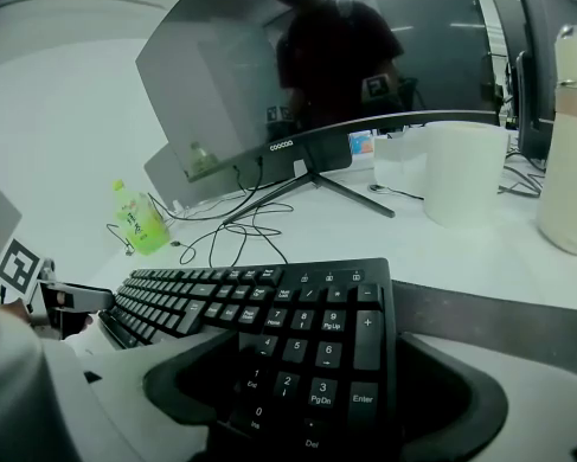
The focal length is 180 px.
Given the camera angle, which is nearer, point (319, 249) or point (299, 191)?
point (319, 249)

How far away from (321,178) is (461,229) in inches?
9.90

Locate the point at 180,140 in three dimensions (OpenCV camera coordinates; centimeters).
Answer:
(-25.2, -21.0, 37.2)

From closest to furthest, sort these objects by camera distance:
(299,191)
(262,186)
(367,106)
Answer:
1. (367,106)
2. (299,191)
3. (262,186)

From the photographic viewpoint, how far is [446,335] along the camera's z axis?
0.08 m

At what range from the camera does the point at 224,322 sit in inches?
4.54

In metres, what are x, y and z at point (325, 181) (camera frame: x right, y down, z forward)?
(0.068, -0.094, 0.328)

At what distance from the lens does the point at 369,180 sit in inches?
12.30

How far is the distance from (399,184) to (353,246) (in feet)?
0.46

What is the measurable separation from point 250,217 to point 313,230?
0.16 m

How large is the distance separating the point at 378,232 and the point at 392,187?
4.07 inches

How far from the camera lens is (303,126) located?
24.8cm

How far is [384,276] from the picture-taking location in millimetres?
108

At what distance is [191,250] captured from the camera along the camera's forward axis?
33.1 centimetres

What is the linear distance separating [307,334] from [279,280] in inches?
1.83

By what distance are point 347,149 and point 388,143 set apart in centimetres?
12.8

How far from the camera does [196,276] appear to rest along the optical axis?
15.6 cm

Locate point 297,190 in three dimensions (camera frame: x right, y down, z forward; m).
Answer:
(0.020, -0.089, 0.387)

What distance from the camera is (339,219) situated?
236mm

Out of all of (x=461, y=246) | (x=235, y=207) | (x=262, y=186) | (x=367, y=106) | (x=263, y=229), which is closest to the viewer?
(x=461, y=246)

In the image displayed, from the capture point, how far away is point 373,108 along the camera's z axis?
0.19 metres

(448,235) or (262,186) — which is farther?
(262,186)

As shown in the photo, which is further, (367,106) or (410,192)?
(410,192)
